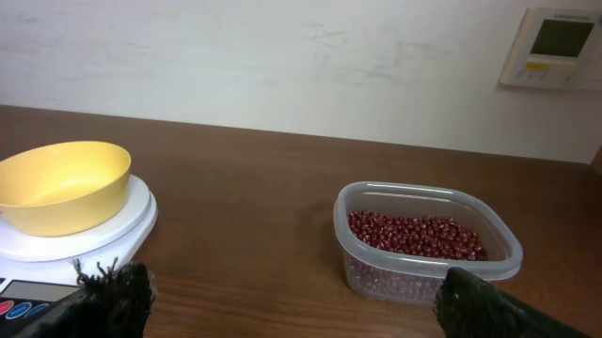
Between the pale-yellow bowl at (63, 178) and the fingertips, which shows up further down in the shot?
the fingertips

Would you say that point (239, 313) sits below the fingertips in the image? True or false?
true

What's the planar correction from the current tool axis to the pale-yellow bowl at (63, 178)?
left 10.3 inches / down 3.1 inches

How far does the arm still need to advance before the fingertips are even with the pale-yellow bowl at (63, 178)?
8.9 inches

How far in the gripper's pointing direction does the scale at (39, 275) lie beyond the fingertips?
4.9 inches

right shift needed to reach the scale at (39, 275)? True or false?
false

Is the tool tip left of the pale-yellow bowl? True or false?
false

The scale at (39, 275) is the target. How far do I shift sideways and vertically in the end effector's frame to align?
left 8.8 inches / down 4.7 inches

